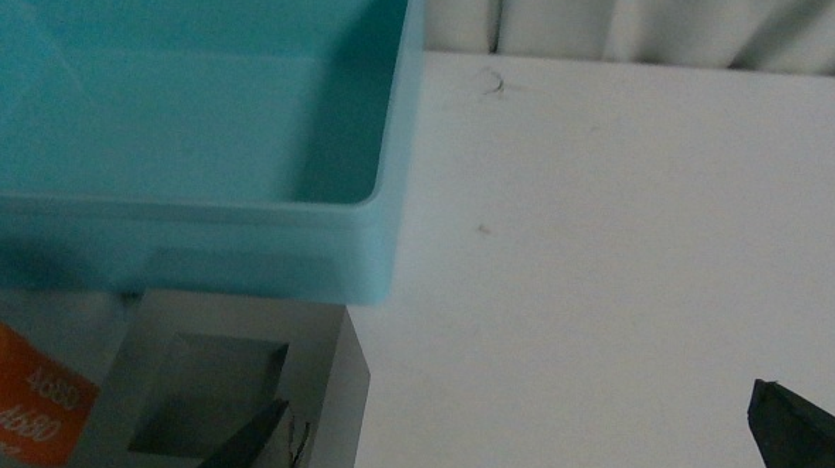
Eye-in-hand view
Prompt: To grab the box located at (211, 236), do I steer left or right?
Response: left

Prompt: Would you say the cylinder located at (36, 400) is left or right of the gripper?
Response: left

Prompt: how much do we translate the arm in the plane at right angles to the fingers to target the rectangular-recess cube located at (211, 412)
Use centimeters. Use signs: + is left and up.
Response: [+10.7, -9.2]

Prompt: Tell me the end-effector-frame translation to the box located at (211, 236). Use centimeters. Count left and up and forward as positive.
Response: [+12.3, -4.6, +16.3]

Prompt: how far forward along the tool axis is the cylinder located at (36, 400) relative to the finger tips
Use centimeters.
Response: 10.9

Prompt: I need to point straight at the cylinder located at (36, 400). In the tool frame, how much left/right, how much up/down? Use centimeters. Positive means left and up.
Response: [+19.2, -10.0]

